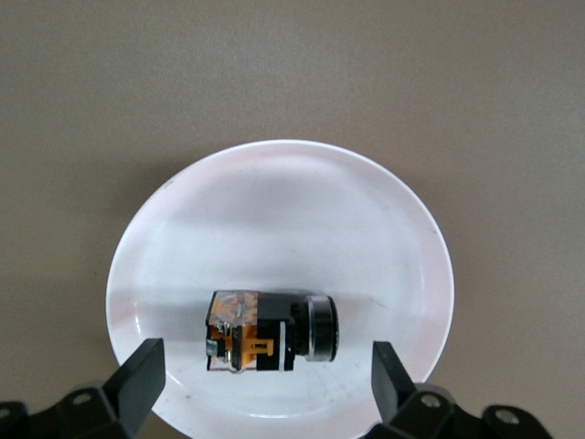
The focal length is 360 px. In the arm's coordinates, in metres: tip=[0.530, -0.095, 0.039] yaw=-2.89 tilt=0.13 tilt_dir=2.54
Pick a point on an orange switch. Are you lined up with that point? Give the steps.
Orange switch: pixel (271, 331)
Going straight down, the gripper lands at: (270, 337)
Error right in the picture ≈ 0.000 m
Error up in the picture ≈ 0.003 m
Picture right, in the arm's axes = (cos(yaw), sin(yaw)) = (cos(-2.89), sin(-2.89)) = (-0.969, -0.249)
Picture up, in the arm's axes = (-sin(yaw), cos(yaw)) = (0.249, -0.969)
Move = error right * picture right + error up * picture up = 0.000 * (-0.969, -0.249) + 0.003 * (0.249, -0.969) = (0.001, -0.003) m
Goal = tip + move = (0.530, -0.095) + (0.001, -0.003) = (0.531, -0.098) m
Distance to move = sqrt(0.001^2 + (-0.003)^2) = 0.003 m
Lined up (within 0.02 m)? 0.003 < 0.02, so yes
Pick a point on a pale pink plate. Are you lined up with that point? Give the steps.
Pale pink plate: pixel (274, 202)
Going straight down, the gripper lands at: (270, 337)
Error right in the picture ≈ 0.005 m
Error up in the picture ≈ 0.063 m
Picture right, in the arm's axes = (cos(yaw), sin(yaw)) = (cos(-2.89), sin(-2.89)) = (-0.969, -0.249)
Picture up, in the arm's axes = (-sin(yaw), cos(yaw)) = (0.249, -0.969)
Move = error right * picture right + error up * picture up = 0.005 * (-0.969, -0.249) + 0.063 * (0.249, -0.969) = (0.011, -0.062) m
Goal = tip + move = (0.530, -0.095) + (0.011, -0.062) = (0.541, -0.157) m
Distance to move = sqrt(0.011^2 + (-0.062)^2) = 0.063 m
Lined up (within 0.02 m)? 0.063 >= 0.02, so no
